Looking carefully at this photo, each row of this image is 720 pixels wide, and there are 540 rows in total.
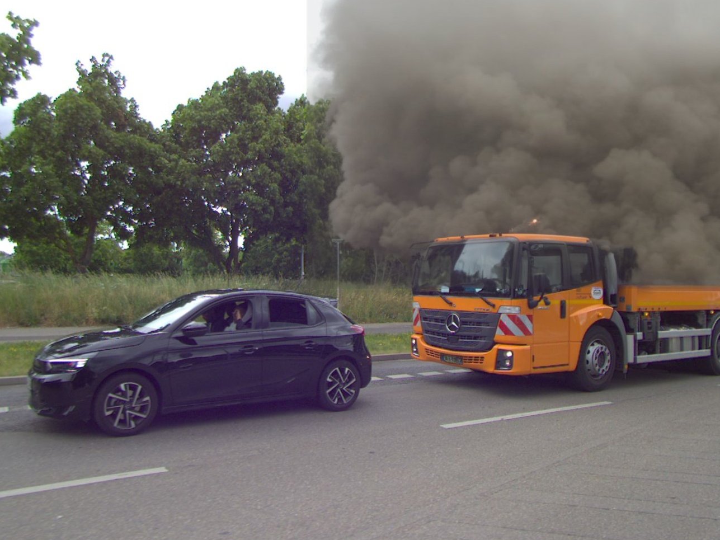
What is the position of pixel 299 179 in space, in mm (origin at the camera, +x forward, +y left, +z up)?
(20900, 2352, 3314)

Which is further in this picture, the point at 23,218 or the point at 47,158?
the point at 23,218

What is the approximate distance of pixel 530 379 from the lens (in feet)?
29.9

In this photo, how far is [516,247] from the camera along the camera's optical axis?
9.57 m

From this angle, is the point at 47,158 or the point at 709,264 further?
the point at 47,158

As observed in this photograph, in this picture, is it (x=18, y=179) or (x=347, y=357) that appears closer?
(x=347, y=357)

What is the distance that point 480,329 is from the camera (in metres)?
8.20

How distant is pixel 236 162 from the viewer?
20311mm

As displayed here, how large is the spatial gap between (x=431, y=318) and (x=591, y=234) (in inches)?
104

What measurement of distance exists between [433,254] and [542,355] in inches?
109

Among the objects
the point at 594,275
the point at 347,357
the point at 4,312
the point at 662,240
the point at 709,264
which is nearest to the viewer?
the point at 347,357

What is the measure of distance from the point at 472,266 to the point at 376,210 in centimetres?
1399

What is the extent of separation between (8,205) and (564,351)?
18034 mm

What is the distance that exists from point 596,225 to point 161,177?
15.9 meters

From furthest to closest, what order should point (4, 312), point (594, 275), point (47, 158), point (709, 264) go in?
point (47, 158) > point (4, 312) > point (709, 264) > point (594, 275)

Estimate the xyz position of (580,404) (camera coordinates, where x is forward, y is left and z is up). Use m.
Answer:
(7.30, -2.76, -1.64)

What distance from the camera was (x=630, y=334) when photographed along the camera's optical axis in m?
9.34

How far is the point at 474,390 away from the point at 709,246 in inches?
239

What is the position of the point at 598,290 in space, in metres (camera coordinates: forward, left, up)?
(8.94, -3.62, -0.31)

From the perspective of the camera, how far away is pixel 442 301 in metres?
8.74

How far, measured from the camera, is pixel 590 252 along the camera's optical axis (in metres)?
8.68

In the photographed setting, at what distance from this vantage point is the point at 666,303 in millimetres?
10063

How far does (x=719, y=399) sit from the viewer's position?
8.04 meters
